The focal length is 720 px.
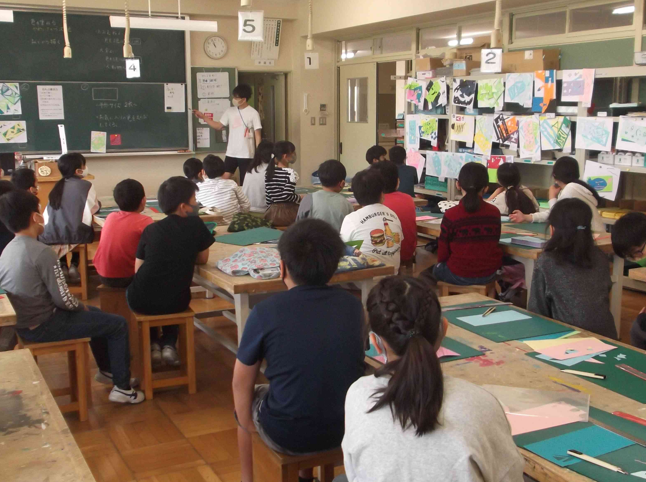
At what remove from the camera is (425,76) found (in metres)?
7.06

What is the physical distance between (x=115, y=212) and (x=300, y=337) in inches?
94.0

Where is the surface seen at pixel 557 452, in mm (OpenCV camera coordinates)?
(511, 462, 1550)

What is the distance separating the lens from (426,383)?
52.6 inches

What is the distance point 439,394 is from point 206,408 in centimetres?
240

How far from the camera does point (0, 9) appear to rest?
7622mm

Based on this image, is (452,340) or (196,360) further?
(196,360)

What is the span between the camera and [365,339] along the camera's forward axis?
2164 millimetres

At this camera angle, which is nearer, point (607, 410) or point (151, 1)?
point (607, 410)

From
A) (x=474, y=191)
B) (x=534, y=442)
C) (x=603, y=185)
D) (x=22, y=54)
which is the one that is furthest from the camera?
(x=22, y=54)

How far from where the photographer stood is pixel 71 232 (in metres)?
5.11

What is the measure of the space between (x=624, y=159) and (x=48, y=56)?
5997 millimetres

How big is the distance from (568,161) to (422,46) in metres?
3.76

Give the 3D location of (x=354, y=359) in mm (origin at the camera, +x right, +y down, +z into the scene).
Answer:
(92, 346, 2076)

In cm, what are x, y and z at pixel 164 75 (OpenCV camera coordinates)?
(-186, -194, 847)

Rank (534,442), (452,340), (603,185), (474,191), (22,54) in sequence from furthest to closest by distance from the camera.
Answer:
1. (22,54)
2. (603,185)
3. (474,191)
4. (452,340)
5. (534,442)

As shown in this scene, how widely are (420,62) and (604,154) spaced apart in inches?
94.3

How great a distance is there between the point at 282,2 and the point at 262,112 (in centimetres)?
151

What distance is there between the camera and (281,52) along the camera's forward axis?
362 inches

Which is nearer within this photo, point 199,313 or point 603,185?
point 199,313

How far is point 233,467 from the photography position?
2908 mm

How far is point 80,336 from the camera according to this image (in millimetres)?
3323

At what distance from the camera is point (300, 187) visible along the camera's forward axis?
8.48m
